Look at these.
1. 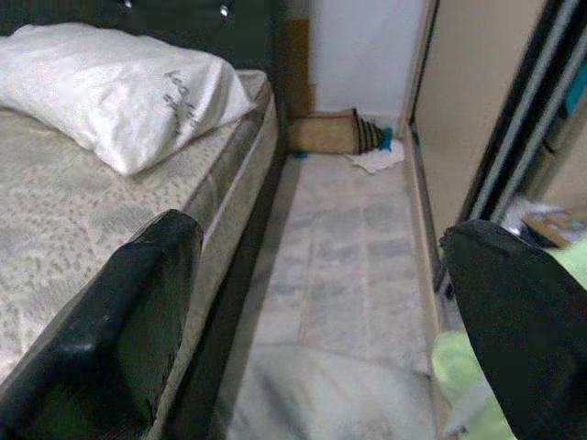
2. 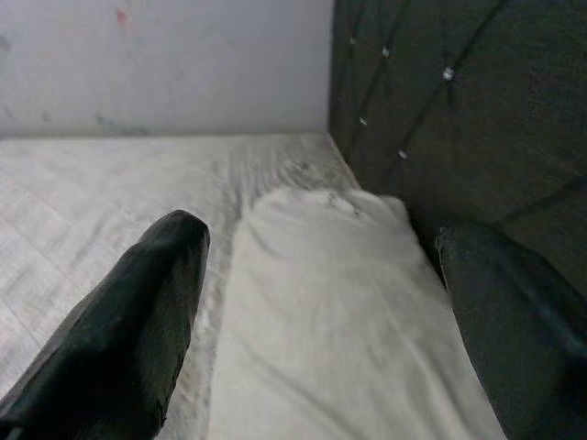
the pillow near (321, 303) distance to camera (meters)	0.418
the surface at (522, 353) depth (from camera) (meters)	0.069
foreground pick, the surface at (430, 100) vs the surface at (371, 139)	surface at (430, 100)
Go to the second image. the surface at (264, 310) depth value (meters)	0.410
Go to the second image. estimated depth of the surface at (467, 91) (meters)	0.498
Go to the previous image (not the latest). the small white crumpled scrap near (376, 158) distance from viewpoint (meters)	1.405
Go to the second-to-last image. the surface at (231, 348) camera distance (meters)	0.865
